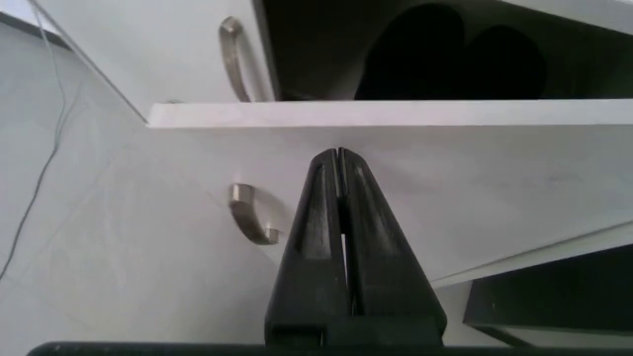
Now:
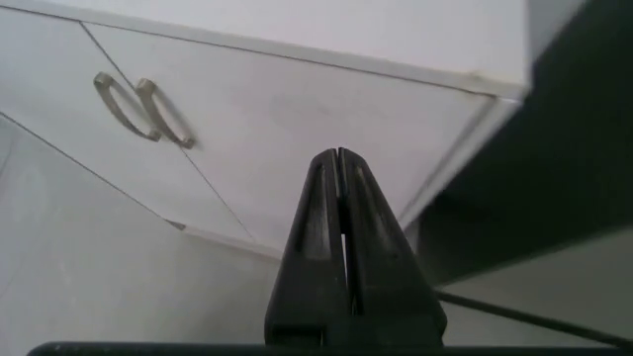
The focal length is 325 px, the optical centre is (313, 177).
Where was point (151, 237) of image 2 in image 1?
[197, 211]
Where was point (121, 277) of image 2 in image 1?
[162, 246]
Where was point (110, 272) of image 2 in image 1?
[152, 238]
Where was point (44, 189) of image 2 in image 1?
[100, 144]
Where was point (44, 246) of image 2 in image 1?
[93, 201]
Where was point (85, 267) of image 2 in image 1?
[129, 229]
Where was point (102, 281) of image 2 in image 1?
[143, 246]
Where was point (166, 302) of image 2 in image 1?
[203, 279]
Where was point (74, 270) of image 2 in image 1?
[119, 230]
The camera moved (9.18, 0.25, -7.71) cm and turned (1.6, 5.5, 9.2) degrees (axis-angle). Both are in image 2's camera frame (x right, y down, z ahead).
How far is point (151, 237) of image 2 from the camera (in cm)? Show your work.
Same point in image 1: (197, 211)
Lens distortion: small
Corrected for the turn = (197, 211) rotated by (-1.6, -5.5, -9.2) degrees = (168, 243)
Parallax in x = 168 - 151 = 17 px
Pixels from centre = 168 - 313 = -145 px
Depth = (focal length · move right - pixels from centre · move ahead) / parallax = (325 · 9.18 - (-145) · (-7.71)) / 17 = (2983.5 - 1117.95) / 17 = 1865.55 / 17 = 109.7 cm
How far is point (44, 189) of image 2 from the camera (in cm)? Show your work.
Same point in image 1: (100, 144)
Lens distortion: small
Corrected for the turn = (100, 144) rotated by (-1.6, -5.5, -9.2) degrees = (51, 191)
Parallax in x = 51 - 44 = 7 px, too small to triangulate
Depth by eye ≈ 119.0 cm
